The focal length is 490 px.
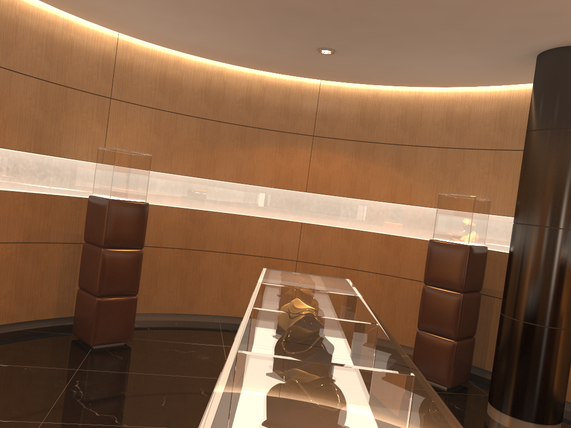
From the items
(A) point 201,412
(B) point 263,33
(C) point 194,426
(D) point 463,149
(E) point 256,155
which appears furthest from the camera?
(E) point 256,155

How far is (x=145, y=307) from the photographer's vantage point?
240 inches

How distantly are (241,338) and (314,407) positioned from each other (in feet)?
1.74

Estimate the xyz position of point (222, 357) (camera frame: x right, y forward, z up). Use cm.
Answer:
(-66, 515, -150)

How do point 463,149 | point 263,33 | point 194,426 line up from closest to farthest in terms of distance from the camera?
point 194,426 < point 263,33 < point 463,149

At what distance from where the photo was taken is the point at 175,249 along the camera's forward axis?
20.4 ft

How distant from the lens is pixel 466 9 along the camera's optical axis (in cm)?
373

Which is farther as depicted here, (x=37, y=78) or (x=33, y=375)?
(x=37, y=78)

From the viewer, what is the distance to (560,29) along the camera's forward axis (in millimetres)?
3862

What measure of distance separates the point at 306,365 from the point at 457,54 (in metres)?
4.14

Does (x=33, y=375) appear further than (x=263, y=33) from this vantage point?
No

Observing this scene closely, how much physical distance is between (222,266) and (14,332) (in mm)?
2442

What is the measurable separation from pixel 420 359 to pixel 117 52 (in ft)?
15.5

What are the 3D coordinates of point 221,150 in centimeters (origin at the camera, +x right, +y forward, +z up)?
(-82, 634, 81)

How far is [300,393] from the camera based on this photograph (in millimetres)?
1245

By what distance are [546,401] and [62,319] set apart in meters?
4.91

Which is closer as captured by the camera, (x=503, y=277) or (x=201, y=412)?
(x=201, y=412)

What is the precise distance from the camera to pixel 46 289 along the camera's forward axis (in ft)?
17.4

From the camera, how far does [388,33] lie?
14.6 ft

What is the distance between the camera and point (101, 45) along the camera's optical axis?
5451 millimetres

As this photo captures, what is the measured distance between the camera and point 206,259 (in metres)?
6.37

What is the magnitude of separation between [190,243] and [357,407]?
17.3ft

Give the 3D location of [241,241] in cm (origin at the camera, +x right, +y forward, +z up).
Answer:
(-58, 647, -36)
